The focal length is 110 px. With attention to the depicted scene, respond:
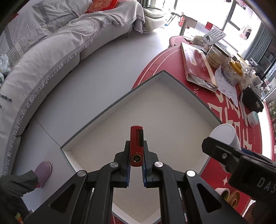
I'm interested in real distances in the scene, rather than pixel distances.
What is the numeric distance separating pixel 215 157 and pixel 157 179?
6.5 cm

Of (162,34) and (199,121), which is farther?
(162,34)

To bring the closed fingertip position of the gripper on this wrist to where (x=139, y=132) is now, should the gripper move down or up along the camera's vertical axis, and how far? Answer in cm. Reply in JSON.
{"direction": "up", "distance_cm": 2.3}

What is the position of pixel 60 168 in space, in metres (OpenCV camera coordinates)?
(-0.492, 0.337, 0.509)

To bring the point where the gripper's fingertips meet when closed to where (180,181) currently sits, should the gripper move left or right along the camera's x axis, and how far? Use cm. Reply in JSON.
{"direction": "right", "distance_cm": 3.2}

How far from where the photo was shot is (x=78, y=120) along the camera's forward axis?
665 mm

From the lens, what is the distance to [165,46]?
48.18 inches

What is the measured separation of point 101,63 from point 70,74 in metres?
0.335

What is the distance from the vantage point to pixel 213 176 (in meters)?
0.171

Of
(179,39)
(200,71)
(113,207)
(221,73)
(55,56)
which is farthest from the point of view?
(179,39)

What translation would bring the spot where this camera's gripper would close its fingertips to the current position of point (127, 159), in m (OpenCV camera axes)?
(-0.006, 0.001, -0.046)

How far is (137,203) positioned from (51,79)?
0.781 metres

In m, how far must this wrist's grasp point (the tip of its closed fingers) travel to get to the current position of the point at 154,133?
0.083

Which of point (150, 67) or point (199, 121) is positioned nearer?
point (199, 121)

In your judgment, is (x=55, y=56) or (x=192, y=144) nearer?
(x=192, y=144)

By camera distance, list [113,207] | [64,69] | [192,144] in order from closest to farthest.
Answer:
[113,207] → [192,144] → [64,69]

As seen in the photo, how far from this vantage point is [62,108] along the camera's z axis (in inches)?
26.98

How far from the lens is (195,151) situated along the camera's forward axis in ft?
0.642

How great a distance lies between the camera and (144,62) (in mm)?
996

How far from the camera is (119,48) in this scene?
3.519 feet

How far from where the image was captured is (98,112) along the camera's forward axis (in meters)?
0.707

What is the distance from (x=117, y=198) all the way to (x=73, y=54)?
32.92 inches

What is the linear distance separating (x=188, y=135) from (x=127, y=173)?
18.4 centimetres

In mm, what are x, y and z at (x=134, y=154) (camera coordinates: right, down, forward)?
(-1, 28, 77)

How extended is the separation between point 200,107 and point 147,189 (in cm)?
21.9

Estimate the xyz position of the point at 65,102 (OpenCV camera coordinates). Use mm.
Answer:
(-554, -120, 711)

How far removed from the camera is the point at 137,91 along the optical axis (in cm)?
22.2
